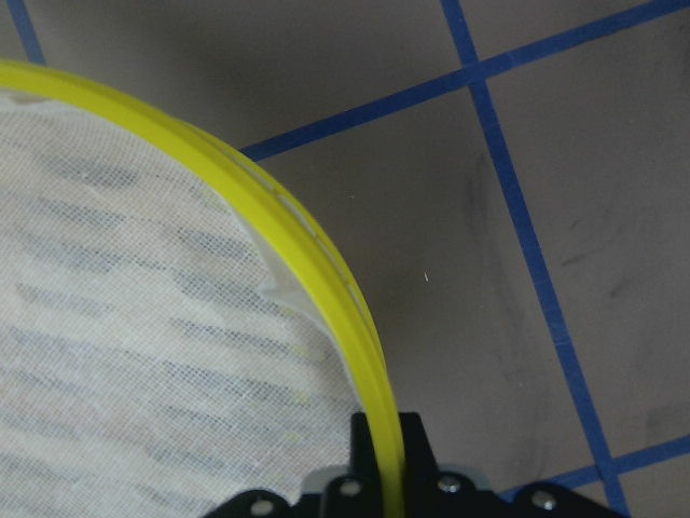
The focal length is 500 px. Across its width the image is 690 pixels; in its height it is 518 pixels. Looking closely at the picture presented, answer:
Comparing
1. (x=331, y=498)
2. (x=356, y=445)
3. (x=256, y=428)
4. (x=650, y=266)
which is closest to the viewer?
(x=331, y=498)

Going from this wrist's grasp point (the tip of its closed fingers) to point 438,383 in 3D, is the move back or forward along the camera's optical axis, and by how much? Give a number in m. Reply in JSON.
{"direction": "forward", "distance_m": 0.130}

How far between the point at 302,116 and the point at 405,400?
177 mm

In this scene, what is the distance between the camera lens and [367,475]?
0.393 feet

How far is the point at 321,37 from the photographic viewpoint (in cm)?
28.8

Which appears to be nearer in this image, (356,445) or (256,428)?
(356,445)

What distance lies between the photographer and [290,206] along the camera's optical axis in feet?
0.435

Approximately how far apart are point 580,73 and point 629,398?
186mm

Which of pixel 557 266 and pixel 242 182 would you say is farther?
pixel 557 266

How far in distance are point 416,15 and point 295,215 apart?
0.674ft

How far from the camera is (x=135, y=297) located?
15.4 centimetres

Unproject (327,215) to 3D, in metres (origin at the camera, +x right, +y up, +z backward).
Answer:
(-0.014, 0.024, -0.291)

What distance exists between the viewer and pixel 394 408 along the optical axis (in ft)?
0.421

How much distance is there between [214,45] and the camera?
0.292 meters

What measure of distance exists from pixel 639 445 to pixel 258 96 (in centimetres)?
29.8

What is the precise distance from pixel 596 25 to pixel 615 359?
0.189 m

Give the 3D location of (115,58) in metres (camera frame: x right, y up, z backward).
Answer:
(-0.140, 0.117, -0.295)

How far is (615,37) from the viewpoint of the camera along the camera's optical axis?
27.8cm

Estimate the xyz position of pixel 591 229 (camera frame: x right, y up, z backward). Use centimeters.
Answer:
(13.6, 1.5, -28.2)

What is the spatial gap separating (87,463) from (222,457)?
0.154 feet

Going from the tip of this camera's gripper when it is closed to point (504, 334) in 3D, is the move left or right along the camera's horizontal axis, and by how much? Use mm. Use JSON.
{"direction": "right", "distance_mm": 77}

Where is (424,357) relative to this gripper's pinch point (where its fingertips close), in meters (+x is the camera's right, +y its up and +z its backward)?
(0.031, 0.001, -0.130)

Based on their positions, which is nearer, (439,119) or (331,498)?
(331,498)

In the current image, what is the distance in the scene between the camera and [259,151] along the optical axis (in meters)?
0.292

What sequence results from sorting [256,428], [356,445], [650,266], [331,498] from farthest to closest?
[650,266] → [256,428] → [356,445] → [331,498]

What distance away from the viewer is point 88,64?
11.68 inches

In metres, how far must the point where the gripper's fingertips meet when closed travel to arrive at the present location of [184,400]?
0.066
